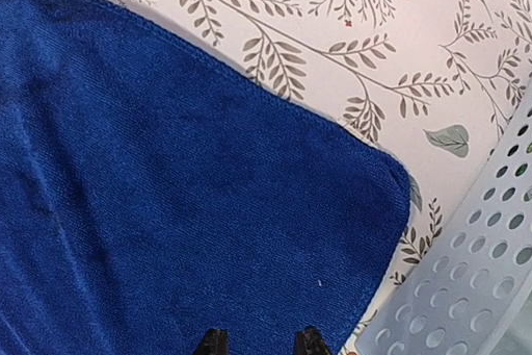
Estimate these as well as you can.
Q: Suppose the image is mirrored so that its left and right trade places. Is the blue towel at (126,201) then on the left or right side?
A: right
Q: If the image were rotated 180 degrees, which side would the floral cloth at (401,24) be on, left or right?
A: left
